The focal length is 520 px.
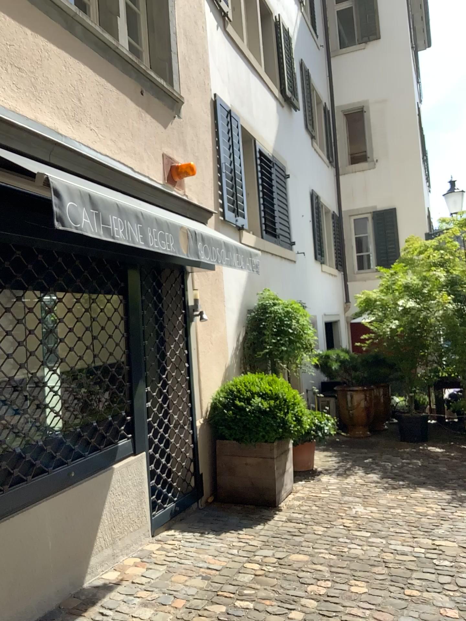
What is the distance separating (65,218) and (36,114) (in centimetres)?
122

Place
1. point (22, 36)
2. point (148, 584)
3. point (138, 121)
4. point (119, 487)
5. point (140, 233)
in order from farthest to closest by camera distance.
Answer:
point (138, 121) > point (119, 487) > point (148, 584) > point (22, 36) > point (140, 233)

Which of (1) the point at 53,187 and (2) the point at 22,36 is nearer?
(1) the point at 53,187

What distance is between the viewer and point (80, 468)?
3139 millimetres

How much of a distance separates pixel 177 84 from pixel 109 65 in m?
1.16

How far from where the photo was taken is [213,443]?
15.6 ft

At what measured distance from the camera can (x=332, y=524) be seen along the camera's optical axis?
407cm

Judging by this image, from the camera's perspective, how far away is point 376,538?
12.1 ft

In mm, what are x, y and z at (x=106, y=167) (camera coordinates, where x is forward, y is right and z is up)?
(3270, -803, 893)

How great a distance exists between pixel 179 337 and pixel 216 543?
1733 mm

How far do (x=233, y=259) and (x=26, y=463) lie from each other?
1961 mm

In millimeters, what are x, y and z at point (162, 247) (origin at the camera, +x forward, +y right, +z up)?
(2891, -398, 342)

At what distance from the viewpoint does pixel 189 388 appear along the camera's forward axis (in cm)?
472

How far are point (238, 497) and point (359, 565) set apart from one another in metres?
1.66

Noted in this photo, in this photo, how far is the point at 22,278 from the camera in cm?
283

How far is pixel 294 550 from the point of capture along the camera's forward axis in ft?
11.7

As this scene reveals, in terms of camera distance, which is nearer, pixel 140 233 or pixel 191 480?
pixel 140 233

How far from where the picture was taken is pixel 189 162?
4672 millimetres

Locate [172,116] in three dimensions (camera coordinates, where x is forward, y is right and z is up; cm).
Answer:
(458, -55, 170)

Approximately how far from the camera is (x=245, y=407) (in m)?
4.60

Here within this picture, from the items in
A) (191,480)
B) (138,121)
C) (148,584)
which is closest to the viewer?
(148,584)

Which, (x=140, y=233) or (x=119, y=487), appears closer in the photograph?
(x=140, y=233)

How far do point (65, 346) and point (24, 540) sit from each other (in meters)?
1.11
